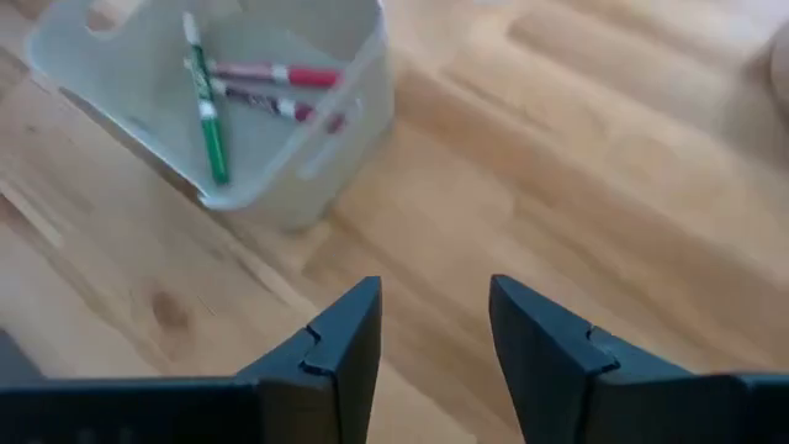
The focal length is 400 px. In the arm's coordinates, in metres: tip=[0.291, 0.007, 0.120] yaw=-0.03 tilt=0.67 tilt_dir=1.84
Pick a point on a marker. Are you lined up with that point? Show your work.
Marker: pixel (210, 117)
Going straight down, the gripper lands at: (471, 315)
Error right in the picture ≈ -0.174 m
Error up in the picture ≈ 0.136 m
Picture right, in the arm's axes = (cos(yaw), sin(yaw)) = (cos(-0.03), sin(-0.03)) = (1.000, -0.030)
Picture up, in the arm's axes = (-sin(yaw), cos(yaw)) = (0.030, 1.000)
Move = error right × picture right + error up × picture up = -0.174 × (1.000, -0.030) + 0.136 × (0.030, 1.000) = (-0.170, 0.141) m
Goal = tip + move = (0.291, 0.007) + (-0.170, 0.141) = (0.121, 0.148) m
Distance to move = √((-0.170)² + 0.141²) = 0.221 m
Lined up (within 0.02 m)? 0.221 ≥ 0.02, so no
